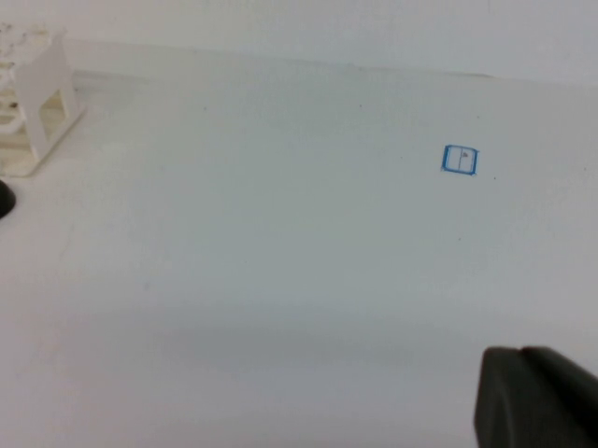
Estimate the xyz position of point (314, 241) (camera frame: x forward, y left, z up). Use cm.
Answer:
(36.4, -1.5, -0.7)

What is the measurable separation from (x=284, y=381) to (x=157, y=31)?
1.385 feet

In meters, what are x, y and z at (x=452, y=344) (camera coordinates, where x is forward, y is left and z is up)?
(0.307, -0.087, -0.062)

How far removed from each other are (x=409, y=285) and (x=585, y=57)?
1.222 ft

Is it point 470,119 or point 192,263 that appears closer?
point 192,263

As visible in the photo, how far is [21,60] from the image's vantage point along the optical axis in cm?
37.8

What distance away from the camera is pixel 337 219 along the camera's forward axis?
382 mm

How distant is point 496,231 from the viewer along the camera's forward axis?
384 millimetres

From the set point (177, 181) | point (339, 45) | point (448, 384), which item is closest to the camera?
point (448, 384)

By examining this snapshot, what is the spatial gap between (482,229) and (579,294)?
7.2cm

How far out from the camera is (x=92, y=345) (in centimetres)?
29.2

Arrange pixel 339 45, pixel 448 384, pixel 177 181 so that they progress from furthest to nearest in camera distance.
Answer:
1. pixel 339 45
2. pixel 177 181
3. pixel 448 384

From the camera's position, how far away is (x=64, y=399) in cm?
26.8

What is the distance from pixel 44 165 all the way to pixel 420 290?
277mm

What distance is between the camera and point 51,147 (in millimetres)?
424

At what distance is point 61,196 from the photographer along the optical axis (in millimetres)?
383

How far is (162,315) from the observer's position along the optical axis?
0.310 metres

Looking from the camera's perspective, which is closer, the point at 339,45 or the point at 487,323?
the point at 487,323

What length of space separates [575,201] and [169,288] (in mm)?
298

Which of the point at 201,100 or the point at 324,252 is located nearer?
the point at 324,252

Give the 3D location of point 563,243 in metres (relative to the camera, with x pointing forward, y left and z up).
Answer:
(0.380, -0.182, -0.008)

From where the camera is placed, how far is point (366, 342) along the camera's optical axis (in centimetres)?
30.5

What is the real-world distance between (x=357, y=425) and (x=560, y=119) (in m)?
0.378
